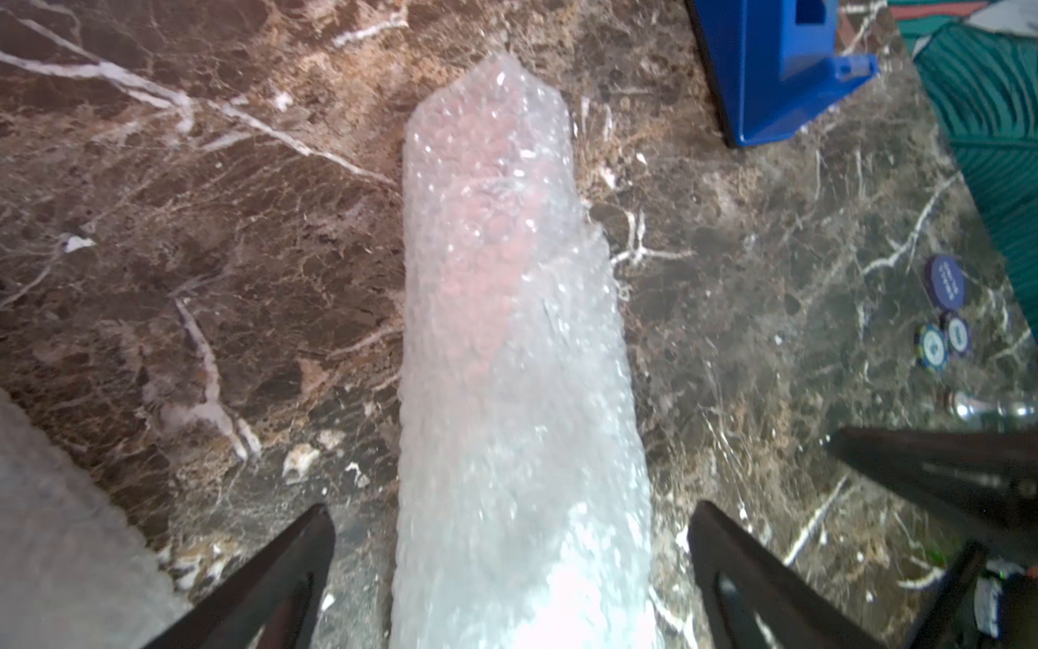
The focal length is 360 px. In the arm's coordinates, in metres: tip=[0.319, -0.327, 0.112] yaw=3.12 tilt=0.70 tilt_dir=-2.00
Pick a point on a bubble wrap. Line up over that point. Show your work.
Bubble wrap: at (484, 384)
Going straight down, the gripper lands at: (491, 498)
Error right in the image: about -0.001 m
Error up in the image: about 0.032 m
Image right, in the arm's axes = (cos(yaw), sin(yaw)) = (cos(3.12), sin(3.12)) = (-1.000, 0.022)
Image up, in the arm's axes = (-sin(yaw), cos(yaw)) = (-0.022, -1.000)
Move = error right * image right + error up * image up = -0.001 * (-1.000, 0.022) + 0.032 * (-0.022, -1.000) = (0.000, -0.032) m
New position = tip + move = (0.319, -0.327) + (0.000, -0.032) = (0.319, -0.359) m
Distance to move = sqrt(0.000^2 + (-0.032)^2) = 0.032 m
Lined up to begin with (within 0.02 m)? 0.032 >= 0.02, so no
